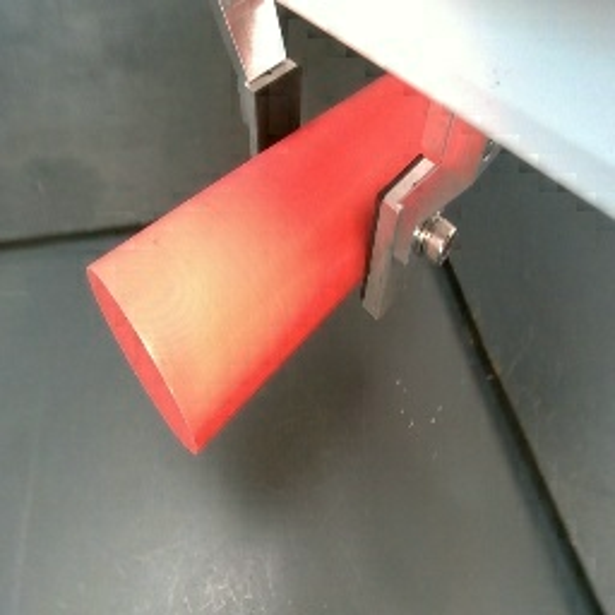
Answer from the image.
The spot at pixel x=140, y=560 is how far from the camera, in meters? 0.170m.
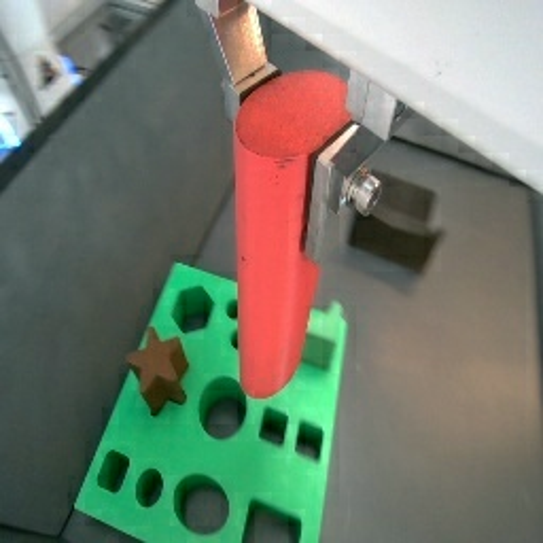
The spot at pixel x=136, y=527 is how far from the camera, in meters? 0.308m.
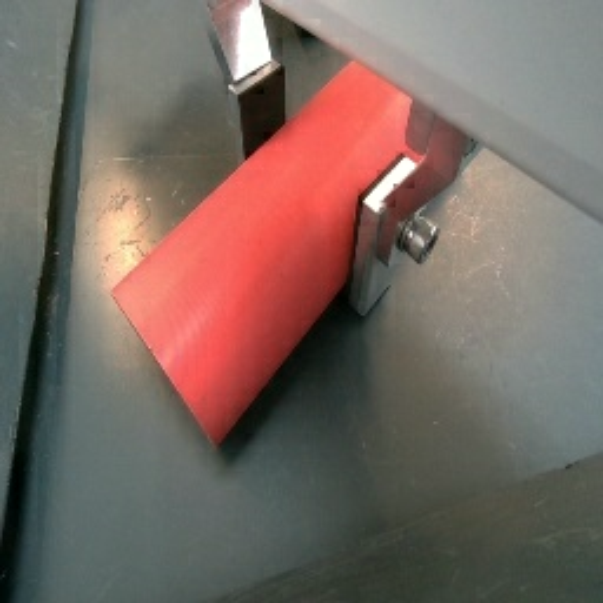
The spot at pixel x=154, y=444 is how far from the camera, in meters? 0.124m.
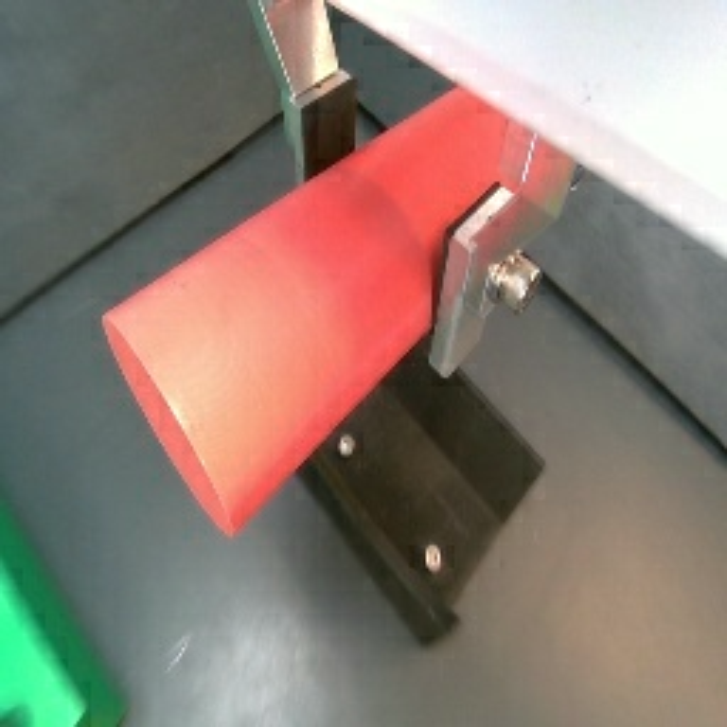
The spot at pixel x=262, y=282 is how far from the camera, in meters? 0.109m.
